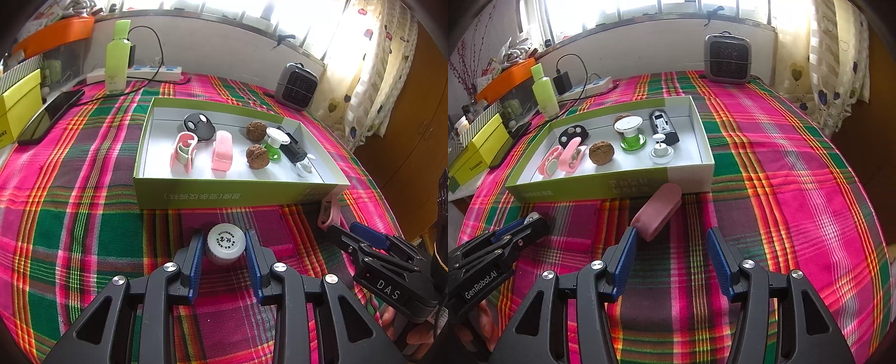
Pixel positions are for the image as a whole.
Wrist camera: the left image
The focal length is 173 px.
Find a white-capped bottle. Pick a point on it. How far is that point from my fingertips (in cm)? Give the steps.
Where the fingertips would meet: pixel (223, 235), depth ≈ 13.1 cm
White-capped bottle: pixel (225, 246), depth ≈ 10.9 cm
Forward = object depth − fingertip depth = 10.9 − 13.1 = -2.2 cm
Right of the fingertips ≈ 0.2 cm
Down from the fingertips ≈ 0.2 cm
Total distance = √(forward² + right² + down²) = √((-2.2)² + 0.2² + 0.2²) = 2.2 cm
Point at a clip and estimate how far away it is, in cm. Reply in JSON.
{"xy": [329, 214], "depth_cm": 16.6}
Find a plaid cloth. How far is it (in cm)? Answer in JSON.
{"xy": [83, 224], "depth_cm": 10.2}
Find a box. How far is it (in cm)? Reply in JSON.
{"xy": [237, 193], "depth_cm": 13.4}
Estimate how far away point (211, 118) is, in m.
0.230
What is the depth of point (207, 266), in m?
0.115
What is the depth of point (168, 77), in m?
0.334
